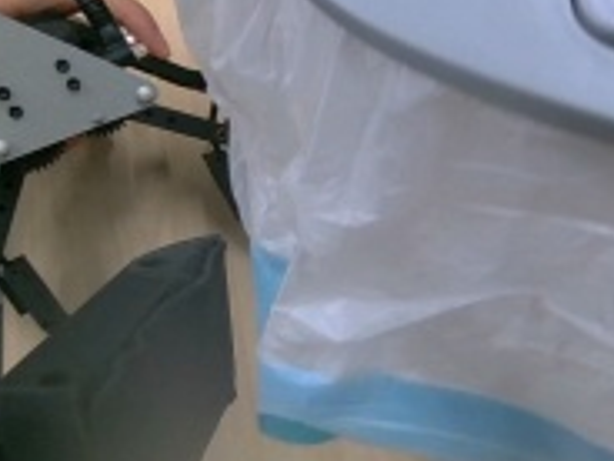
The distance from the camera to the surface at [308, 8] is 12.2 centimeters.
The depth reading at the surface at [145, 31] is 32.7 centimeters.
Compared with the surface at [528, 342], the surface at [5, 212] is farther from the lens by 19.6 centimeters.
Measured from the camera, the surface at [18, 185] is 33.0 centimeters away.
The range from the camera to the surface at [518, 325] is 13.6 centimeters.
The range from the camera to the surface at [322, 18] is 12.0 centimeters.
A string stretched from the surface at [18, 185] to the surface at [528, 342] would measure 25.5 centimeters.
